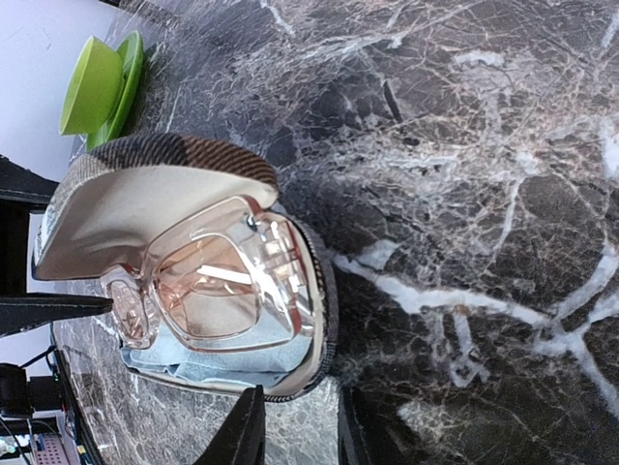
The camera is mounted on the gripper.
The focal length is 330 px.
(1) Distance of the open oval plaid fabric case @ <165, 160> from the lens?
[A] 125 mm
[B] 242 mm
[C] 65 mm
Solution: C
(2) Distance from the translucent pink plastic sunglasses @ <208, 285> to the open oval plaid fabric case @ <165, 160>?
[A] 309 mm
[B] 54 mm
[C] 96 mm
[D] 173 mm
Solution: B
(3) what is distance of the translucent pink plastic sunglasses @ <208, 285> to the camera
[A] 107 mm
[B] 233 mm
[C] 50 mm
[D] 504 mm
Solution: A
(4) is the point at <559, 61> more distant from the lens than the point at <93, 392>
[A] Yes
[B] No
Solution: B
(5) Check: the point at <359, 211> nearer than 200 mm to camera?
[A] Yes
[B] No
Solution: A
(6) Estimate the distance that separates the point at <309, 83> and the point at <93, 392>.
[A] 807 mm
[B] 391 mm
Solution: B
